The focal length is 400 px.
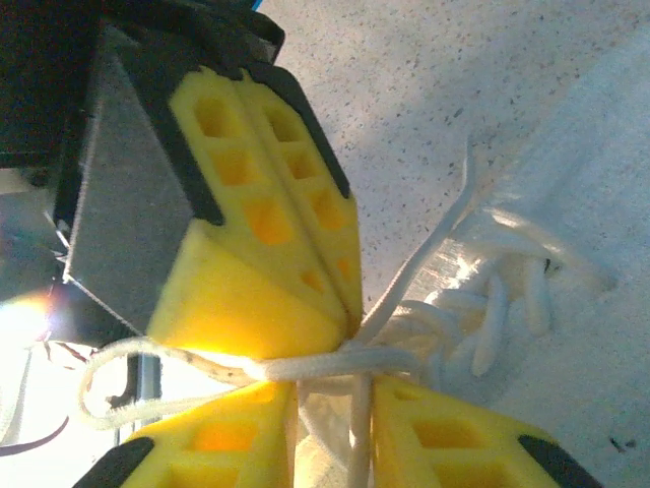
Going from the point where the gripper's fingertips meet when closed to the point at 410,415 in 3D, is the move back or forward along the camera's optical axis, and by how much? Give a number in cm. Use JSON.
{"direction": "back", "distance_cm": 2.2}

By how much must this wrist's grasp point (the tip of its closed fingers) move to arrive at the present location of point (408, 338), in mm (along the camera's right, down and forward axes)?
(21, -10, 17)

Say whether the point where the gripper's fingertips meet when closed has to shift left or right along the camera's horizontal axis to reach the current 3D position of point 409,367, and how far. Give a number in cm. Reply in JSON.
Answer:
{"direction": "right", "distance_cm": 1.7}

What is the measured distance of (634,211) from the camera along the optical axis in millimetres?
108

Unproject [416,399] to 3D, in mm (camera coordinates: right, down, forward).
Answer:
(18, 30, 78)

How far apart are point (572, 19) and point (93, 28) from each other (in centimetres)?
18.7

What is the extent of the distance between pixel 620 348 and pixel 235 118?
0.104 m

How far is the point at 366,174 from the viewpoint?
23.4cm

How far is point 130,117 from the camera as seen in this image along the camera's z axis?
0.227 feet

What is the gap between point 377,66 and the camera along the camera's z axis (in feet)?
0.864

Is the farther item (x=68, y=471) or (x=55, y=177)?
(x=68, y=471)

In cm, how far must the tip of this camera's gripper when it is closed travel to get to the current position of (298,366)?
1.5

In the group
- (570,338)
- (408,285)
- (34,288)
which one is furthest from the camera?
(34,288)

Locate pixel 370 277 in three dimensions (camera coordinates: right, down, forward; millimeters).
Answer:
(22, 15, 203)

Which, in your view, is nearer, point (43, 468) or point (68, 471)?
point (68, 471)

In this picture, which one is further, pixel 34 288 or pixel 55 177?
pixel 34 288

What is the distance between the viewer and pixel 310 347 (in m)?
0.084

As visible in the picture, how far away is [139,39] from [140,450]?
0.243 ft

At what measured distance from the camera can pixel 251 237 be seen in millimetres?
73

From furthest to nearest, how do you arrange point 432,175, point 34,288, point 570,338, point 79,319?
point 79,319
point 34,288
point 432,175
point 570,338

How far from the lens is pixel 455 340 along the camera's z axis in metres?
0.104

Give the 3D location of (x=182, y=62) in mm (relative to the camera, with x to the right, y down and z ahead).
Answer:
(-29, -37, 80)

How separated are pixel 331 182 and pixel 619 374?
0.272 feet

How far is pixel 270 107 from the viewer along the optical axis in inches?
3.73

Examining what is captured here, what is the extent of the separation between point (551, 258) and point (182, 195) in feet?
0.293

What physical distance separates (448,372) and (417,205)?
0.111 meters

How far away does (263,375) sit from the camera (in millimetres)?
85
